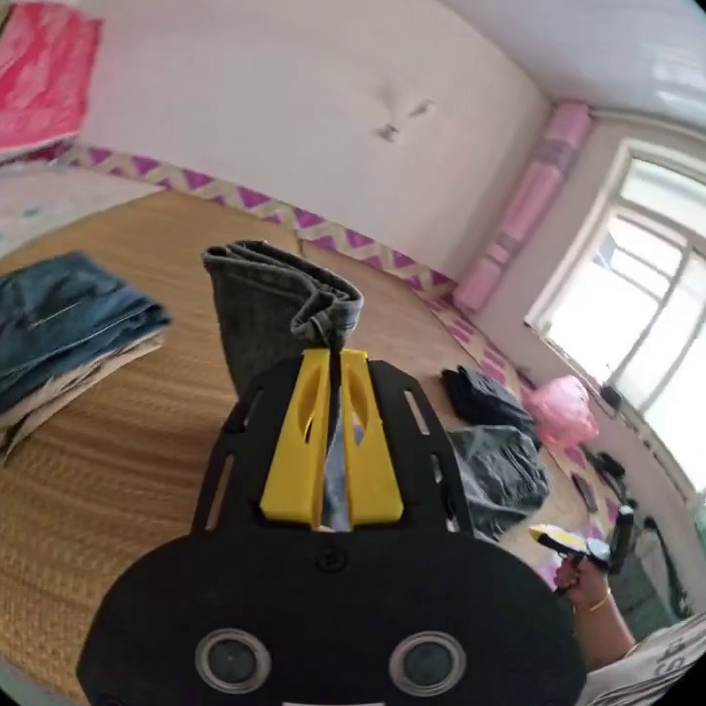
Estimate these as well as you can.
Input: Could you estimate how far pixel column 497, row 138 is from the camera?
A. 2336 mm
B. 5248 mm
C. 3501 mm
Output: A.
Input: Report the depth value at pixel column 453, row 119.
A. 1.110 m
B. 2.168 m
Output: B.
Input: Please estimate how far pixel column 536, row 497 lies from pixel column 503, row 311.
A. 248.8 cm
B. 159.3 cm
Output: A.
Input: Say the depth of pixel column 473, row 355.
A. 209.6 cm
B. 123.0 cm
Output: A.
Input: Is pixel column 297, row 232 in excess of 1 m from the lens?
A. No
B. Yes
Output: B.
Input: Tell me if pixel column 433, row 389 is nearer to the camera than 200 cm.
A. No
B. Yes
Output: B.
